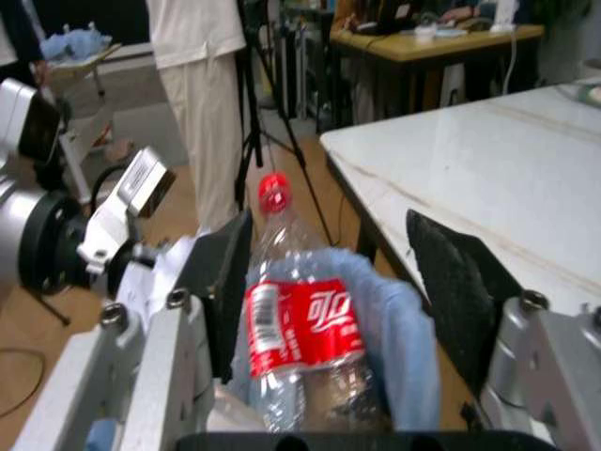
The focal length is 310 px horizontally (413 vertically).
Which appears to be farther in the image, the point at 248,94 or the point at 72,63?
the point at 72,63

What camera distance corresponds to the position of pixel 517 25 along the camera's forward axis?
1550 mm

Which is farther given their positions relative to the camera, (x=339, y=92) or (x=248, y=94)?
(x=339, y=92)

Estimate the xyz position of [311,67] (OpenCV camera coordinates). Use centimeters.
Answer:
(13.6, -119.4, 300.0)

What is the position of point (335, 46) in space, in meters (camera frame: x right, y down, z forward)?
(0.267, -0.954, 2.120)

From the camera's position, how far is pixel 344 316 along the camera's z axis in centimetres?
21.4

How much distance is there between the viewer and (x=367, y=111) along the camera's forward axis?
222.7cm

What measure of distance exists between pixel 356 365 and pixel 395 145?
17.56 inches

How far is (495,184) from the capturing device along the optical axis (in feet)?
1.45

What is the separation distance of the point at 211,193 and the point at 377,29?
126.2cm

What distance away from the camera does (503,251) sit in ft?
1.12

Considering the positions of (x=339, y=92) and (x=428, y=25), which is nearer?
(x=428, y=25)

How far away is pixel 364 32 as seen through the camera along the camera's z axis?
1.88m

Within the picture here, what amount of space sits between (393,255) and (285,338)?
8.57 inches

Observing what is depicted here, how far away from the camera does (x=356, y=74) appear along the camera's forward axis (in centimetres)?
220.2

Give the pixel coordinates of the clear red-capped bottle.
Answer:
(292, 349)

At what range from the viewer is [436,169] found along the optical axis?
493 mm

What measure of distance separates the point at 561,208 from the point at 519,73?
1.53 meters
